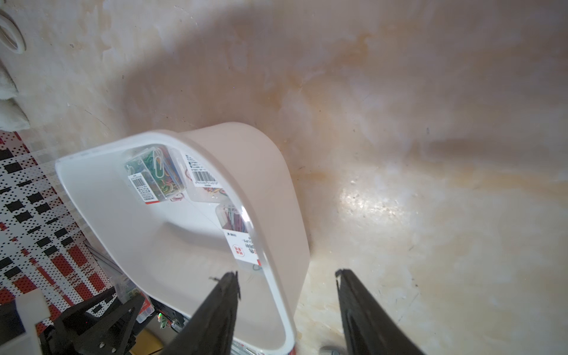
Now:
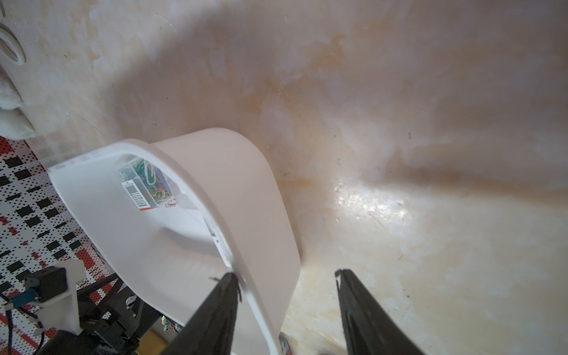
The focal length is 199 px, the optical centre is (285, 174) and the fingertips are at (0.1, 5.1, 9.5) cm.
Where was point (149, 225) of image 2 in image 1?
[152, 220]
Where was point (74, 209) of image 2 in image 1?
[80, 201]
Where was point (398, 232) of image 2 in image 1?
[410, 223]
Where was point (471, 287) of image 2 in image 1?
[477, 275]
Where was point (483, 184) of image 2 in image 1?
[494, 176]
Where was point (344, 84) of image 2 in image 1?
[367, 81]
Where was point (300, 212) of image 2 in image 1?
[313, 205]
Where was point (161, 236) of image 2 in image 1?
[164, 231]
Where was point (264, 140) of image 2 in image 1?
[281, 134]
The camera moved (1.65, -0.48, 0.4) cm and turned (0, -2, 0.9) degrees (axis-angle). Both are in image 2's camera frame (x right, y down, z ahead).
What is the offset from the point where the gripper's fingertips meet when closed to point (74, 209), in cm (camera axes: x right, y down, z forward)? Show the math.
In image 1: (80, 201)
Lens distortion: small
Corrected for the turn = (80, 201) rotated by (0, 2, -0.9) degrees = (94, 203)
Disparity in x = 94 - 74 = 20 px
Pixels from centre = 94 - 285 = -191 px
Depth = (focal length · move right - pixels from centre · move ahead) / disparity = (199 · 1.65 - (-191) · 0.4) / 20 = (328.35 - (-76.4)) / 20 = 404.75 / 20 = 20.2 cm
Right of the camera ≈ -21.5 cm
Down from the camera ≈ 3.3 cm
Offset = (right, down, depth) - fingertips = (-21.5, 3.3, 20.2) - (0.1, 5.1, 9.5) = (-21.6, -1.8, 10.7) cm
Is that point where the fingertips would close? no
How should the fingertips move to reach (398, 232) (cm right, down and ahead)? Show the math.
In image 1: (410, 223)
Lens distortion: small
Corrected for the turn = (410, 223) rotated by (0, 2, -0.9) degrees = (421, 222)
Disparity in x = 421 - 398 = 23 px
Pixels from centre = 421 - 285 = 136 px
Depth = (focal length · move right - pixels from centre · move ahead) / disparity = (199 · 1.65 - 136 · 0.4) / 23 = (328.35 - 54.4) / 23 = 273.95 / 23 = 11.9 cm
Right of the camera ≈ 6.7 cm
Down from the camera ≈ 3.2 cm
Offset = (right, down, depth) - fingertips = (6.7, 3.2, 11.9) - (0.1, 5.1, 9.5) = (6.6, -1.9, 2.4) cm
Is that point where the fingertips would close? no
